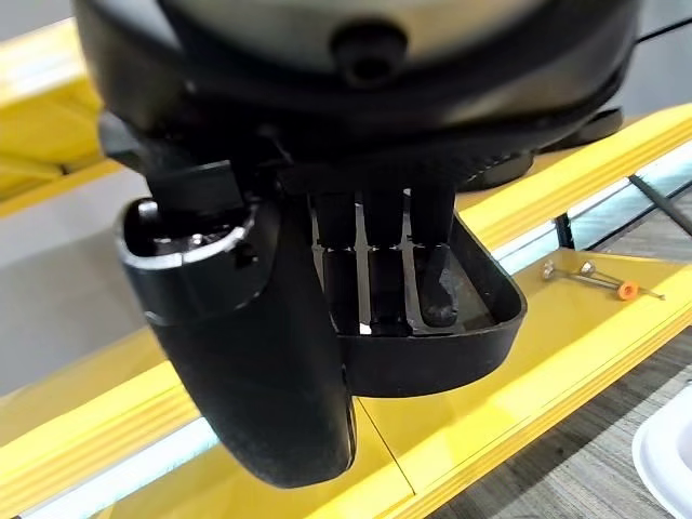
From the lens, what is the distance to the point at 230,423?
0.224 feet

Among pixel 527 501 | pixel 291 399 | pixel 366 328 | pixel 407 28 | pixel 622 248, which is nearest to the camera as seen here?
pixel 407 28

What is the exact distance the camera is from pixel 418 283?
138 millimetres

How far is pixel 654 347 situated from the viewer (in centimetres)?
63.9

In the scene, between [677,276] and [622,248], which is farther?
[622,248]

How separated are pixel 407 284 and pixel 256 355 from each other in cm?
8.4

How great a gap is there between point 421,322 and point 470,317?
31mm

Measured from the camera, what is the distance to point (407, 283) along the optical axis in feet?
0.444

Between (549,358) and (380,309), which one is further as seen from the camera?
(549,358)

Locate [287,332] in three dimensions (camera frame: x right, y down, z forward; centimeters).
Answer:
(-1.2, 1.2, 6.4)

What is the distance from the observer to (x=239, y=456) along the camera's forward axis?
0.076 meters

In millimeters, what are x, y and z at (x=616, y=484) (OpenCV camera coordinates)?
(514, 407, 613)

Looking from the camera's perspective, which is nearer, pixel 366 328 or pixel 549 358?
pixel 366 328

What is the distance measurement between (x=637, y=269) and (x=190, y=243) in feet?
3.591

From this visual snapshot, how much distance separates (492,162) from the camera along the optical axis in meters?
0.065

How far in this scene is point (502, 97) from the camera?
0.050 m

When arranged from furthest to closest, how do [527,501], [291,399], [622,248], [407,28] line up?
[622,248], [527,501], [291,399], [407,28]

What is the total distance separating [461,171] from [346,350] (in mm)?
53

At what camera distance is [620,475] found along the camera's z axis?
0.625 m

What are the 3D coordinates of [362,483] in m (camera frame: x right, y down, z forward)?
(0.030, 0.396, 0.607)

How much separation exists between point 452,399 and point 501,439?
0.132 m

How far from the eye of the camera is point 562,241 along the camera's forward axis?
1.076 m

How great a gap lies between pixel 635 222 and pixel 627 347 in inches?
37.91
